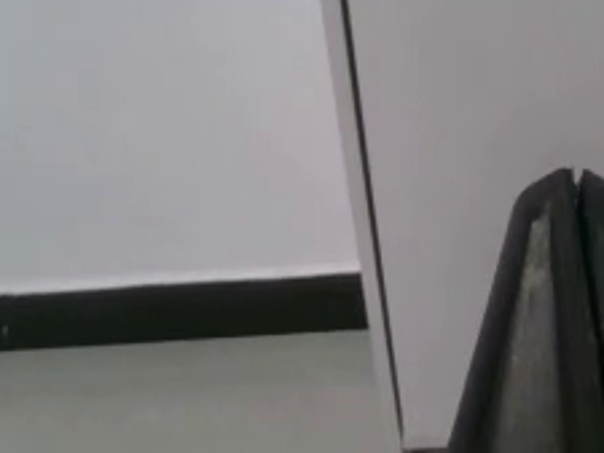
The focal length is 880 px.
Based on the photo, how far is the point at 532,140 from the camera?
1.533 ft

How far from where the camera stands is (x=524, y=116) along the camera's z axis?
18.03 inches

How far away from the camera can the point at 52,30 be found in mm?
786

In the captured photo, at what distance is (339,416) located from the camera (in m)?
0.866

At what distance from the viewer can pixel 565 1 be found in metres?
0.418

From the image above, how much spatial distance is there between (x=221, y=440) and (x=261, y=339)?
0.121 m

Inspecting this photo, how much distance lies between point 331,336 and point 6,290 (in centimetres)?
32.0

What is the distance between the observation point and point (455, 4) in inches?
16.61

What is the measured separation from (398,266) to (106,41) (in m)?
0.377

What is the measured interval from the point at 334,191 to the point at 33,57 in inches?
10.69

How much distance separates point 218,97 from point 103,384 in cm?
33.2

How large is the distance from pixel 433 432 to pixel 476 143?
0.239 metres

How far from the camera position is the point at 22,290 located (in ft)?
3.148

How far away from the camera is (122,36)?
0.778 m

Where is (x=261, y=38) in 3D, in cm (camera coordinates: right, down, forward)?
(-2.8, -15.5, 76.3)

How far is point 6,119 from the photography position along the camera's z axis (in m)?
0.843

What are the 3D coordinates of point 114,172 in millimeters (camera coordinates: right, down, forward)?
(-162, -48, 864)

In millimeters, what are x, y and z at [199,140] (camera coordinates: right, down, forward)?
(-84, -76, 832)
